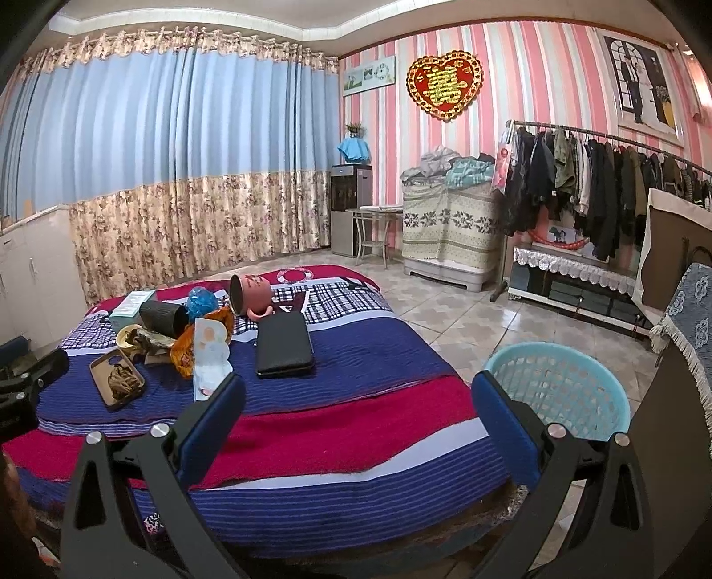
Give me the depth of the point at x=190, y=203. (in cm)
Roughly 204.3 cm.

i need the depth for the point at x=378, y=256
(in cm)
Roughly 297.7 cm from the viewpoint.

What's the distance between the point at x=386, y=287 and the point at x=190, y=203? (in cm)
Straight line: 188.3 cm.

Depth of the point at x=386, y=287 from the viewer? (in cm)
About 211.0 cm from the camera.

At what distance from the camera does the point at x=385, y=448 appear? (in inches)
About 9.2 in from the camera.

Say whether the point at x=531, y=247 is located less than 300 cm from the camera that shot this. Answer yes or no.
yes

